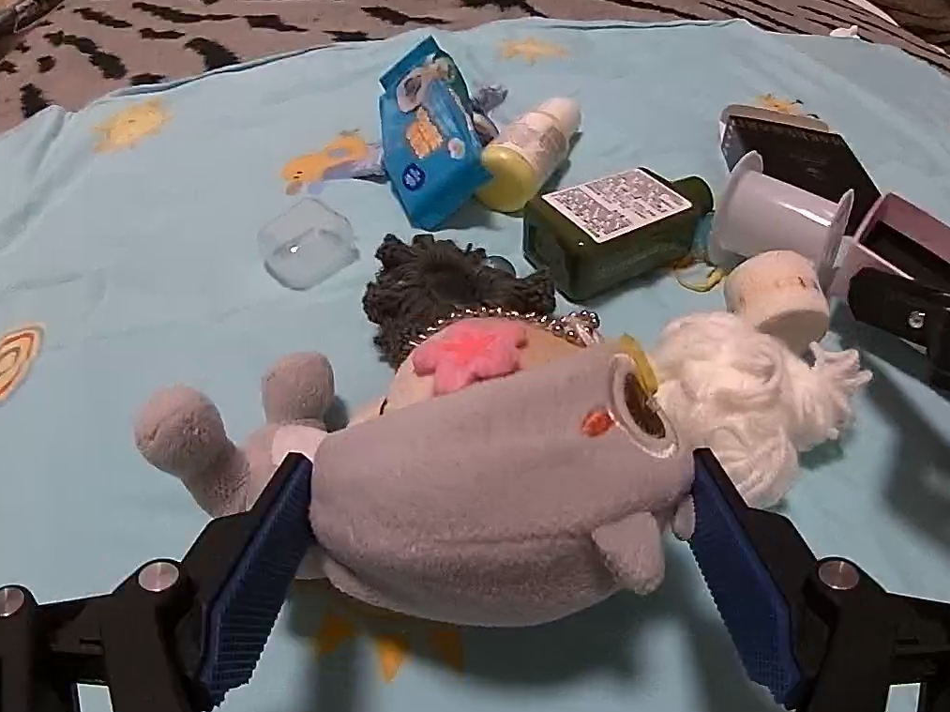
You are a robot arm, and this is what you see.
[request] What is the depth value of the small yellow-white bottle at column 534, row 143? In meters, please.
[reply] 0.251 meters
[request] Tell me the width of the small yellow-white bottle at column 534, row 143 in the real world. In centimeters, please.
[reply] 3.1 centimeters
